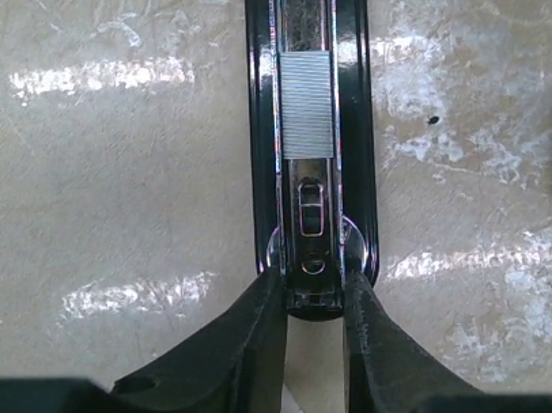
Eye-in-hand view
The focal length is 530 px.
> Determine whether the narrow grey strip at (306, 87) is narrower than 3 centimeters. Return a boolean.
true
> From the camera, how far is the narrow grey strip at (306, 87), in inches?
about 5.8 inches
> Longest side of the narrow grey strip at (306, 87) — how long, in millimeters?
about 29 millimeters
